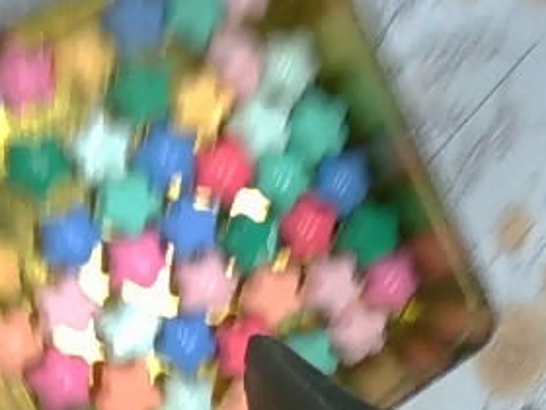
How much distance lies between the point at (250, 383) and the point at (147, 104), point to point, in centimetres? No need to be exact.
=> Just about 15 centimetres.
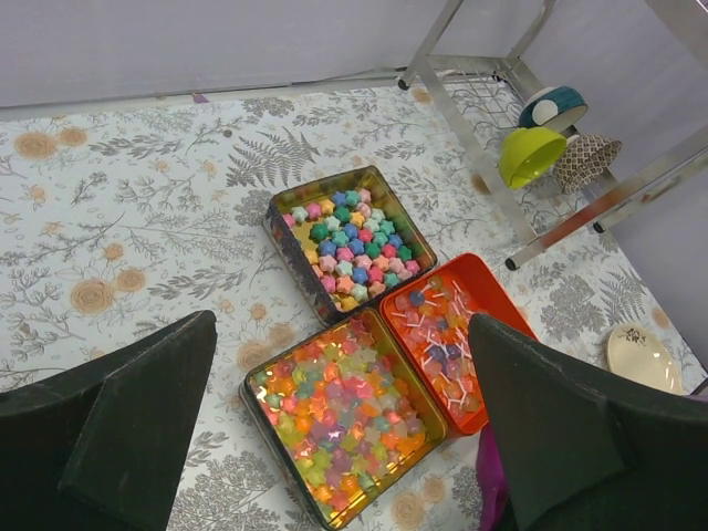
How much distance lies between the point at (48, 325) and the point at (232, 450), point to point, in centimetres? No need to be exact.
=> Just about 22 centimetres.
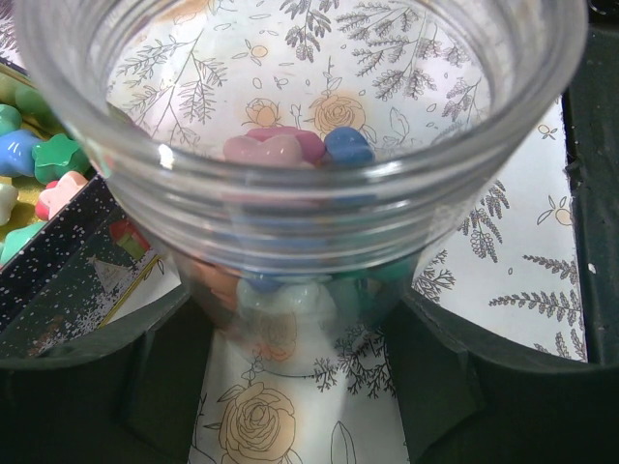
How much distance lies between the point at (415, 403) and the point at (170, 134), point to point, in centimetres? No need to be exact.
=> Just about 16 centimetres.
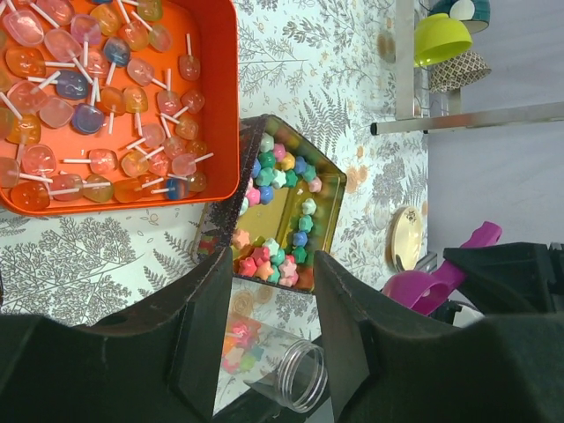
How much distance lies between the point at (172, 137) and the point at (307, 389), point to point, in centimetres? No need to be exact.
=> Just about 27 centimetres.
